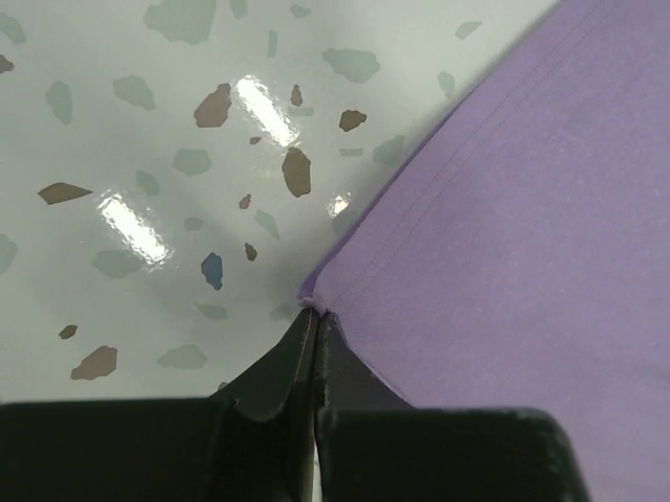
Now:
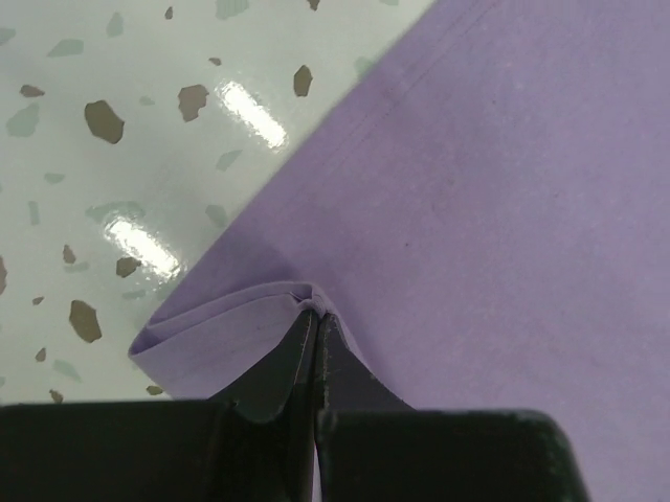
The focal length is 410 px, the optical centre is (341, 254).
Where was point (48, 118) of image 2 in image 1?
out of view
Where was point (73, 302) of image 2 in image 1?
[290, 149]
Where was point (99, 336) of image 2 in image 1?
[308, 191]
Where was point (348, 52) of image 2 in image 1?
out of view
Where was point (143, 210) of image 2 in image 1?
[379, 64]
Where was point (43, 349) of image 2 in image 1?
[248, 196]
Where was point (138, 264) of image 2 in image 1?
[363, 119]
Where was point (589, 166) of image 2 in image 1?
out of view
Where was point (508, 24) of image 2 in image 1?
out of view
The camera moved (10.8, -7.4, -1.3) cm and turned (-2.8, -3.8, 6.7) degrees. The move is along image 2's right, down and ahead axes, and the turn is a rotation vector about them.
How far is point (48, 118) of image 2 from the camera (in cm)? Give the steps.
Match in image 1: out of view, so can't triangulate
Depth ≈ 17.4 cm
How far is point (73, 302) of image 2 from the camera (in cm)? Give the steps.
Match in image 1: (290, 149)
Lens distortion: small
Corrected for the turn = (290, 149) rotated by (2.8, 3.8, -6.7) degrees = (304, 133)
Parallax in x = 304 − 73 = 231 px
Pixels from centre = 304 − 341 = -37 px
Depth = (focal length × move right − pixels from centre × move ahead) ÷ parallax = (410 × 10.8 − (-37) × (-1.3)) ÷ 231 = (4428 − 48.1) ÷ 231 = 4379.9 ÷ 231 = 19.0 cm
